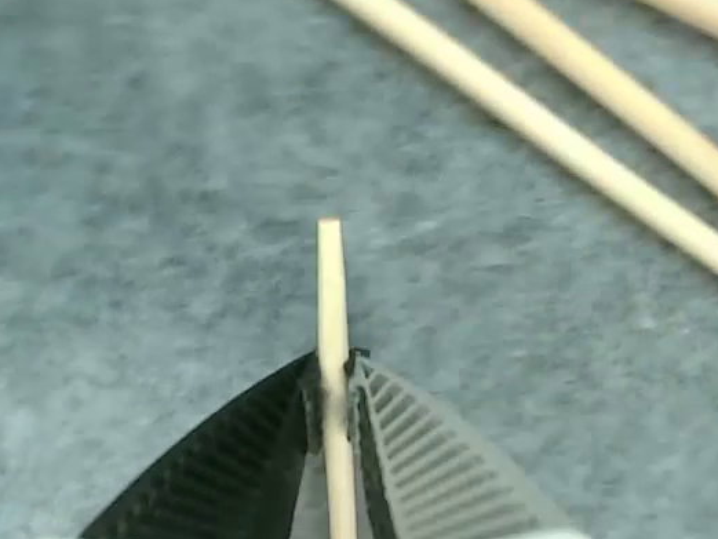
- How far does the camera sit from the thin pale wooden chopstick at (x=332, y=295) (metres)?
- 0.122 metres
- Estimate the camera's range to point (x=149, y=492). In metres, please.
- 0.089 metres
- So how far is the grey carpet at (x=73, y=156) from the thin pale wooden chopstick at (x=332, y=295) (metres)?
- 0.055 metres
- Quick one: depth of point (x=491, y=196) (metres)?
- 0.116 metres
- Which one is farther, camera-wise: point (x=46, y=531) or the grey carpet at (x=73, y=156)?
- Point (x=46, y=531)
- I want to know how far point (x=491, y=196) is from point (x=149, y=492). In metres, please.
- 0.076 metres
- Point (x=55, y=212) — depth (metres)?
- 0.120 metres
